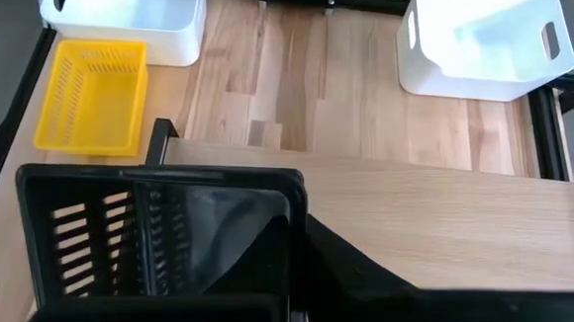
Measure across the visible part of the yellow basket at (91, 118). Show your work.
Real span: about 15.1 cm
Edge pixels: (85, 153), (100, 42)
Span in pixels = sqrt((100 - 85)^2 + (153 - 42)^2) = 112 px
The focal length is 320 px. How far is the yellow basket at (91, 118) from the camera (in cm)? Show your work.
Depth = focal length * real span / span in pixels = 320 * 15.1 / 112 = 43.1 cm
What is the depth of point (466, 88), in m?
0.45
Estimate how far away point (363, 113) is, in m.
0.47
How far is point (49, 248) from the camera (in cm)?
12.9
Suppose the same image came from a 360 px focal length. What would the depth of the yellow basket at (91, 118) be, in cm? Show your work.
Depth = focal length * real span / span in pixels = 360 * 15.1 / 112 = 48.5 cm
